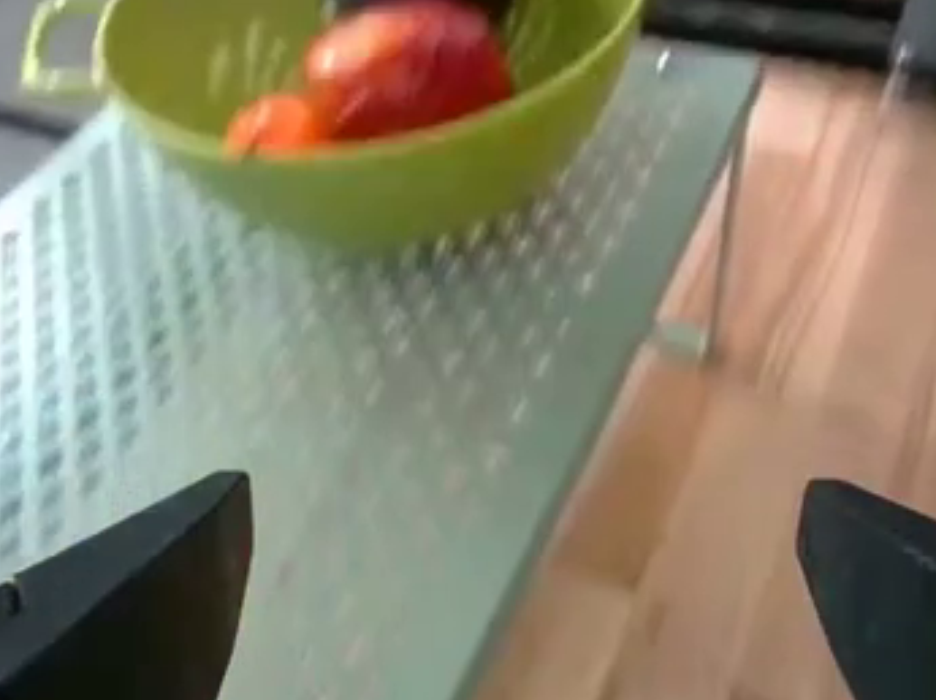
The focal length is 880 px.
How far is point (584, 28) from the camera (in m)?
0.268
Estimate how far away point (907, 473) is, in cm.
36.9
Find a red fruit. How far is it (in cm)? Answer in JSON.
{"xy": [405, 63], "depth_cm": 22.3}
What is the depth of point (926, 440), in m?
0.378
